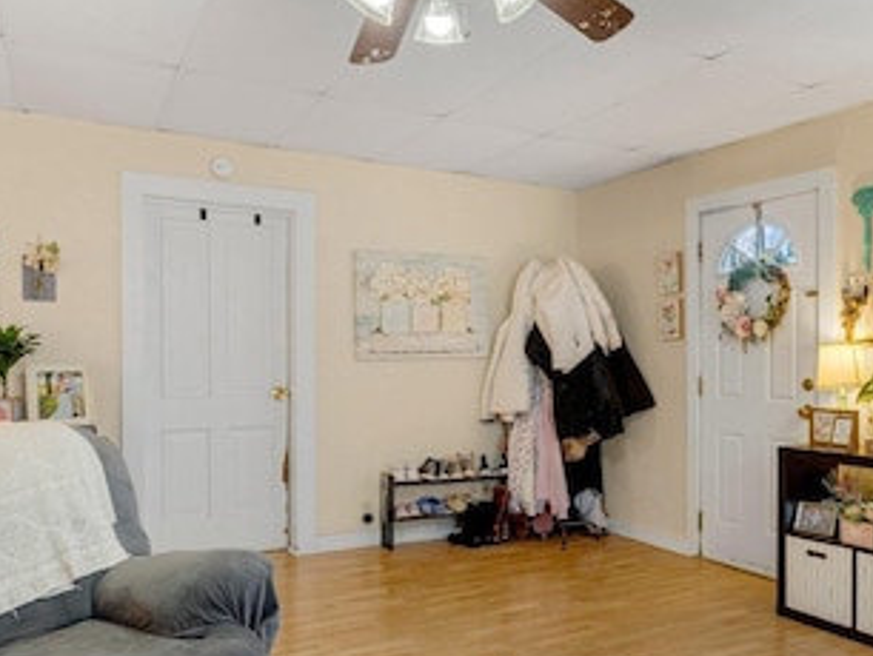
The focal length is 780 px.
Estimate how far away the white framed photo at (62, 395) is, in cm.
375.2
